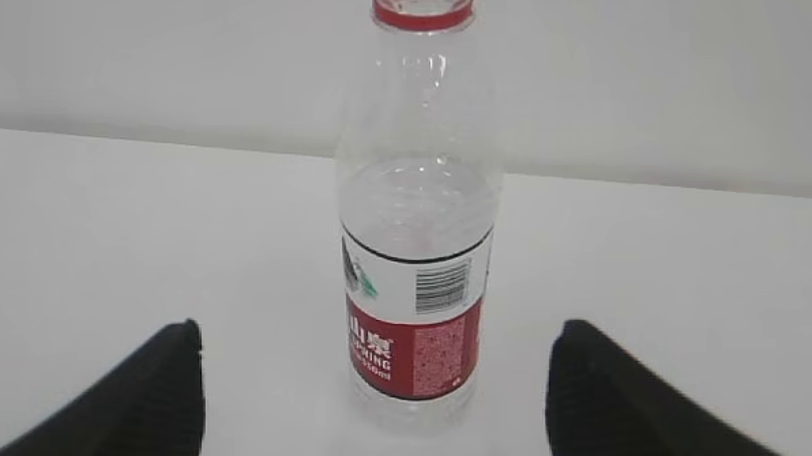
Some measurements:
Which way should the end effector shift to line up with the bottle, left or right? Answer in a sentence.
To reach the bottle, the hand has to go right.
Is the bottle beyond where the jaws end up after a 2 inches advance along their pointing direction? True or false?
True.
